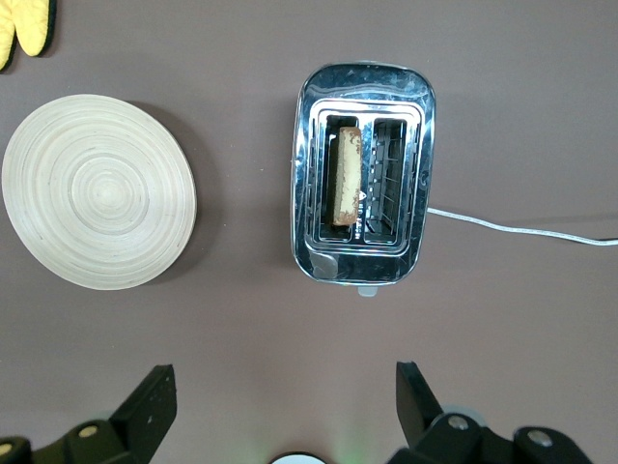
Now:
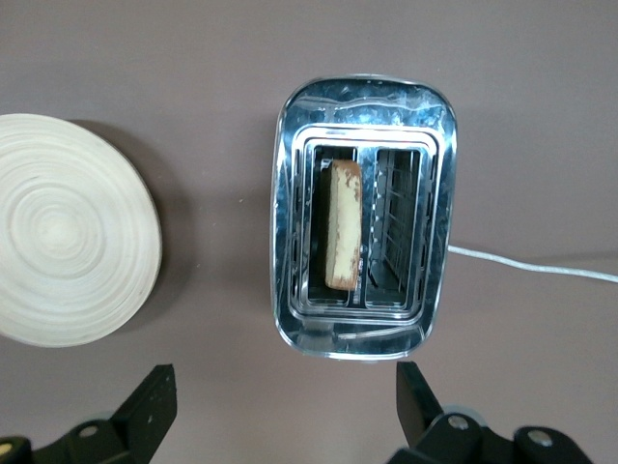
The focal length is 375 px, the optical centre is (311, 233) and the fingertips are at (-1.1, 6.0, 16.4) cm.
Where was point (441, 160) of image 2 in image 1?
[423, 127]
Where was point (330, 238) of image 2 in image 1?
[338, 184]
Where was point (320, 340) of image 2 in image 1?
[328, 270]
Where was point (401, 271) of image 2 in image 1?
[393, 220]
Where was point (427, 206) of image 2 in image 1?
[412, 163]
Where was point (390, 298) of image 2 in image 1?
[384, 238]
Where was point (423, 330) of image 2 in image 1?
[410, 262]
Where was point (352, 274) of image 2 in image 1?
[354, 209]
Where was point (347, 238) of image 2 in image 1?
[350, 181]
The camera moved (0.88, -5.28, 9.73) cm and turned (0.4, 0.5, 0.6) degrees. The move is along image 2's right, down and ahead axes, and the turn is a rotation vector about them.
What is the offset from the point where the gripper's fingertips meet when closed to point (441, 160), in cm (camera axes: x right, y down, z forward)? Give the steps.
In image 1: (423, 127)
Lens distortion: small
Corrected for the turn = (423, 127) rotated by (-0.4, -0.5, -0.6) degrees = (418, 129)
Parallax in y = 129 - 160 = -31 px
Pixels from centre = 129 - 233 = -104 px
Depth = (focal length · move down - pixels from centre · move ahead) / parallax = (375 · (-5.28) - (-104) · 9.73) / (-31) = (-1980 - (-1011.92)) / (-31) = -968.08 / (-31) = 31.2 cm
Right of the camera = (x - centre x) · depth / focal length = (441 - 311) · 31.2 / 375 = 10.8 cm
Down from the camera = (y - centre y) · depth / focal length = (160 - 233) · 31.2 / 375 = -6.1 cm
Offset = (right, down, depth) - fingertips = (10.8, -6.1, 31.2) - (-1.1, 6.0, 16.4) = (11.9, -12.1, 14.8) cm
Is that point where the fingertips would close? no
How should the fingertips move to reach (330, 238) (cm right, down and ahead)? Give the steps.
In image 1: (338, 184)
Lens distortion: small
Corrected for the turn = (338, 184) rotated by (-0.4, -0.5, -0.6) degrees = (334, 186)
Parallax in y = 186 - 238 = -52 px
Pixels from centre = 186 - 233 = -47 px
Depth = (focal length · move down - pixels from centre · move ahead) / parallax = (375 · (-5.28) - (-47) · 9.73) / (-52) = (-1980 - (-457.31)) / (-52) = -1522.69 / (-52) = 29.3 cm
Right of the camera = (x - centre x) · depth / focal length = (330 - 311) · 29.3 / 375 = 1.5 cm
Down from the camera = (y - centre y) · depth / focal length = (238 - 233) · 29.3 / 375 = 0.4 cm
Offset = (right, down, depth) - fingertips = (1.5, 0.4, 29.3) - (-1.1, 6.0, 16.4) = (2.6, -5.6, 12.9) cm
Is that point where the fingertips would close? no
